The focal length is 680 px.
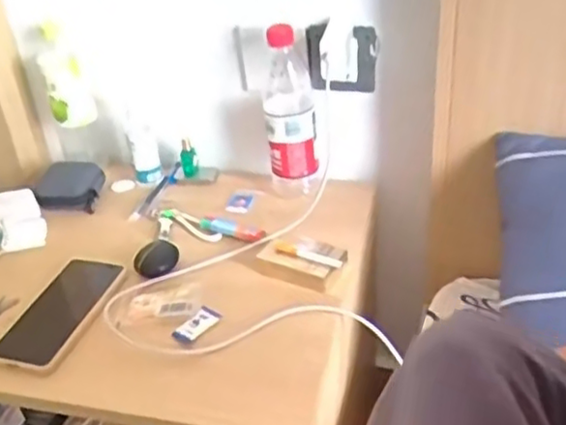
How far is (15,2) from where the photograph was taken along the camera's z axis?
1.24 m

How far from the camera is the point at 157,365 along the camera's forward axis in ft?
2.17

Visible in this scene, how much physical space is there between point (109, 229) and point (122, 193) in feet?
0.30

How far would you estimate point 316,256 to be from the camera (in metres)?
0.75

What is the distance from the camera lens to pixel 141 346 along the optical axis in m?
0.69

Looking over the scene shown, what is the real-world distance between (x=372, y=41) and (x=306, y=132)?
136 mm

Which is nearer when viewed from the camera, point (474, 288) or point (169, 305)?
point (169, 305)

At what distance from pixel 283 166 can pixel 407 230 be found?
0.666 feet

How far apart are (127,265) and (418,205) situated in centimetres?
38.5

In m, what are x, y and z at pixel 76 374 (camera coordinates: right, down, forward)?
(-0.200, 0.157, 0.663)

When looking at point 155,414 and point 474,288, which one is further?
point 474,288

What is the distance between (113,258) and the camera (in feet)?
2.65

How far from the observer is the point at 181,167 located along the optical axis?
0.95 metres

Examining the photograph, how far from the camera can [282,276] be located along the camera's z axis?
0.76 meters

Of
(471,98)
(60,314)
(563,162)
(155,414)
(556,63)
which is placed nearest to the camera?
(155,414)

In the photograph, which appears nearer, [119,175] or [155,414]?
[155,414]

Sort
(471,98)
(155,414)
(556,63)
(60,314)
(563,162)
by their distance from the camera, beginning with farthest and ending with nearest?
(60,314), (471,98), (556,63), (563,162), (155,414)

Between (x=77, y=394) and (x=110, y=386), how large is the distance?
0.03 meters

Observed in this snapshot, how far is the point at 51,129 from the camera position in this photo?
102.7cm

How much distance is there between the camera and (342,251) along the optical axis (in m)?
0.77

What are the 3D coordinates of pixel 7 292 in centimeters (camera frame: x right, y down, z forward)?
(-31.6, 9.2, 78.4)

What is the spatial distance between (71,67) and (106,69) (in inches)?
14.76

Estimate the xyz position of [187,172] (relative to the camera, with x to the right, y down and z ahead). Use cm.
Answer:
(-13.4, -5.5, 94.9)
